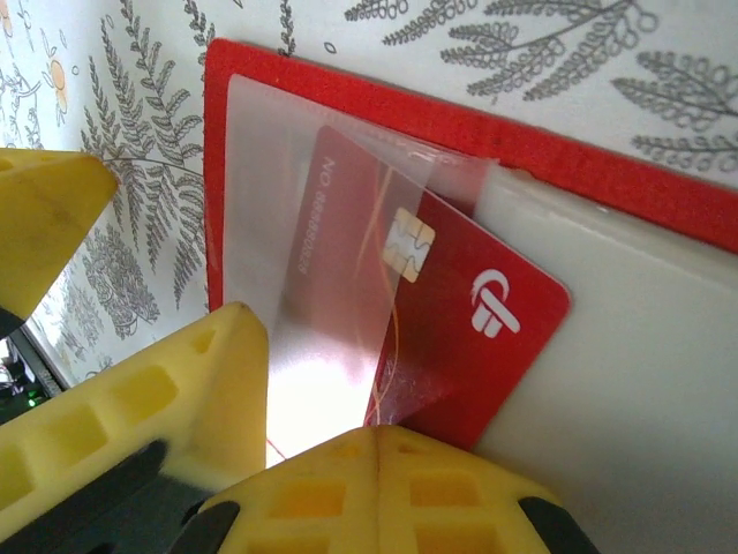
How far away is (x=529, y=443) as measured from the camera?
3.00 inches

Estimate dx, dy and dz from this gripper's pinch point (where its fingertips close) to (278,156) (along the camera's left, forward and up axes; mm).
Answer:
(22, 6, 62)

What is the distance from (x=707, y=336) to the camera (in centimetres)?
5.7

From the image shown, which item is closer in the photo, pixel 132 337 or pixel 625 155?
pixel 625 155

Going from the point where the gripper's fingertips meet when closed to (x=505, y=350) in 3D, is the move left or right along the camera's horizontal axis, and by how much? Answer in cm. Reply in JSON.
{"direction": "right", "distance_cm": 2.0}

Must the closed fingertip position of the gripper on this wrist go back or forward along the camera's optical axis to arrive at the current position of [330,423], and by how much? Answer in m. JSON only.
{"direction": "forward", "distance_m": 0.020}

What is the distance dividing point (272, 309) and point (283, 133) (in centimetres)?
4.5

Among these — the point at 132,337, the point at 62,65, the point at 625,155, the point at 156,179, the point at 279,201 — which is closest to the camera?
the point at 625,155

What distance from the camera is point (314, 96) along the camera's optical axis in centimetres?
8.9

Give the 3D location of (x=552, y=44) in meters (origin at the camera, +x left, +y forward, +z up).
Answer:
(-0.025, 0.061, 0.032)

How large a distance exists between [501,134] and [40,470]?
0.087m

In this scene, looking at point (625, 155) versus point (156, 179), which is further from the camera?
point (156, 179)

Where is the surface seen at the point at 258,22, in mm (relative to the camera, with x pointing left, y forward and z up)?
(25, 97, 55)

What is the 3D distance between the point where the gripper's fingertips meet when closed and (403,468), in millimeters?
22

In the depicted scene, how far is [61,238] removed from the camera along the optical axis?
0.154m

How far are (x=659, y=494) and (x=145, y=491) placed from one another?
0.077m

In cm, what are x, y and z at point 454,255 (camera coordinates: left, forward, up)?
(-1.4, 7.4, 0.3)

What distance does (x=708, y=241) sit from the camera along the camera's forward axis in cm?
5.4

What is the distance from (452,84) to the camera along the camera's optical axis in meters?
0.072

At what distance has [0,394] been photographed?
327mm

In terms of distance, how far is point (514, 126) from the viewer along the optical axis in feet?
0.216

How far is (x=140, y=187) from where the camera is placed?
0.156 meters

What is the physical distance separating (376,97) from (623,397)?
0.205ft

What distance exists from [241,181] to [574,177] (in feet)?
0.259

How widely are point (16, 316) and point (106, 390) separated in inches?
4.29

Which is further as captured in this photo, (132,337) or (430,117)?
(132,337)

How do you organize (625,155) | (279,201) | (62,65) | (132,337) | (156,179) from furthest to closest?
(132,337) → (62,65) → (156,179) → (279,201) → (625,155)
